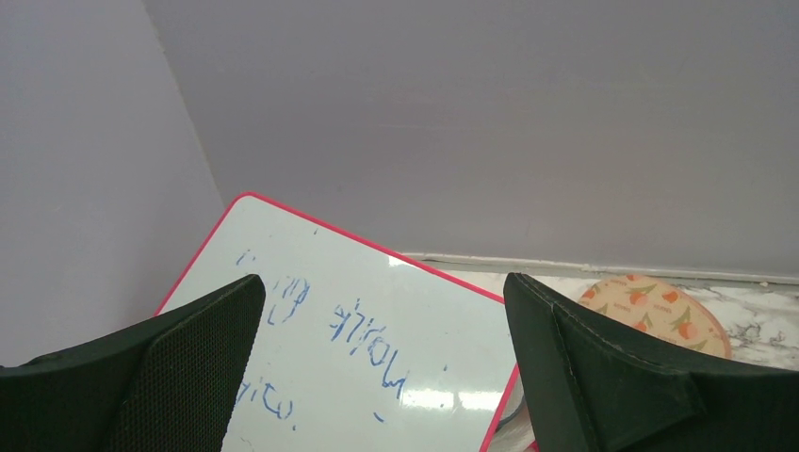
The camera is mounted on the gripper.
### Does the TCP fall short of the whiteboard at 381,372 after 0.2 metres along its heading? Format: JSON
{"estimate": false}

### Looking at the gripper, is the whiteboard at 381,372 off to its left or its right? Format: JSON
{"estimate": "left"}

